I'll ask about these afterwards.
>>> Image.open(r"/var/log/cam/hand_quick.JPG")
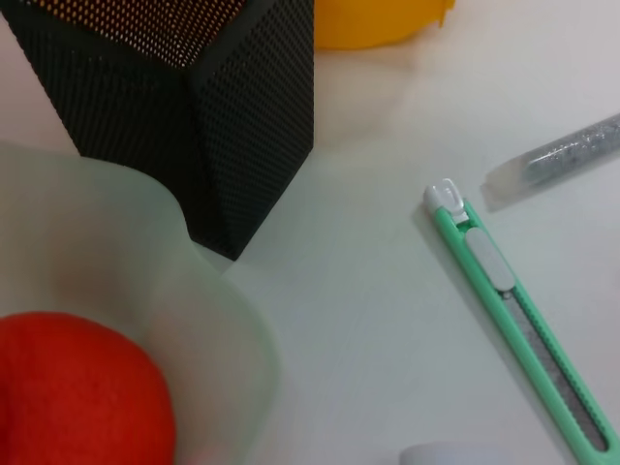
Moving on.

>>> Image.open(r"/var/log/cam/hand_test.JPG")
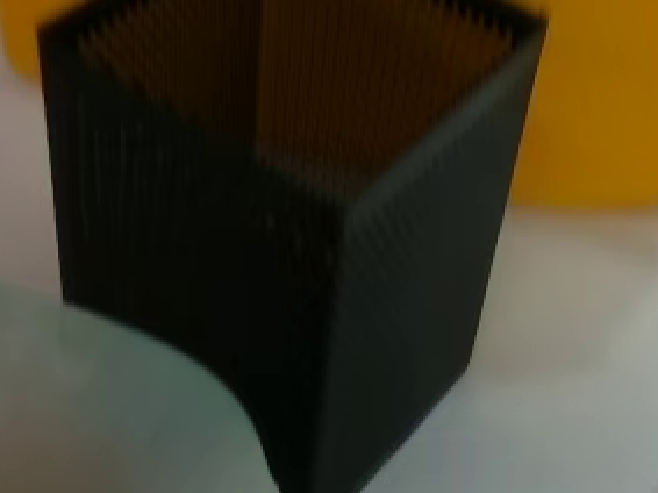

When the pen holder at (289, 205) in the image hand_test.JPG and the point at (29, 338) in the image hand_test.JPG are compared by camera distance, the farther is the point at (29, 338) in the image hand_test.JPG.
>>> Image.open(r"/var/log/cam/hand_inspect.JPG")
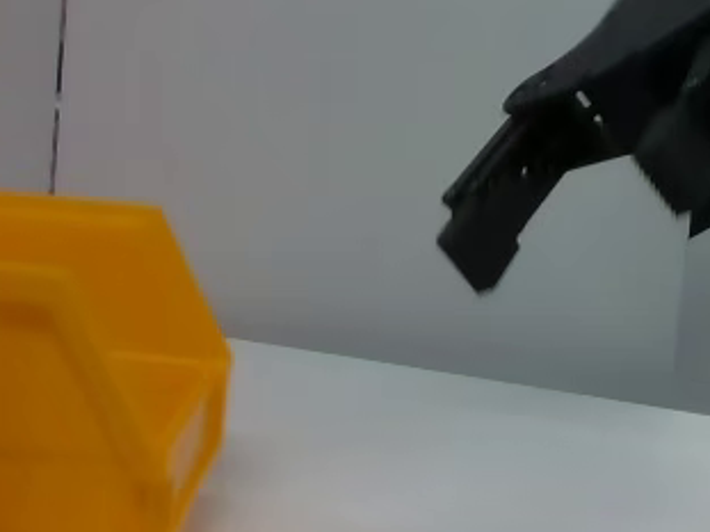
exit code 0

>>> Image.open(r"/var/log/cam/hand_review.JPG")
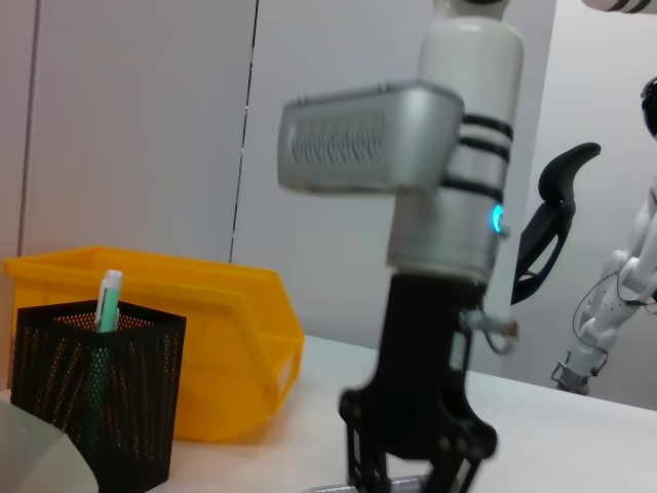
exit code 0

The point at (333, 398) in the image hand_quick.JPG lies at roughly 23 cm from the camera.
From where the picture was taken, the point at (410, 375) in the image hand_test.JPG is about 31 cm away.
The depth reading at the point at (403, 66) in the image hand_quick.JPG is 31 cm.
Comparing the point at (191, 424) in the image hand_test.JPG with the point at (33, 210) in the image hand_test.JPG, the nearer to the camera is the point at (191, 424) in the image hand_test.JPG.
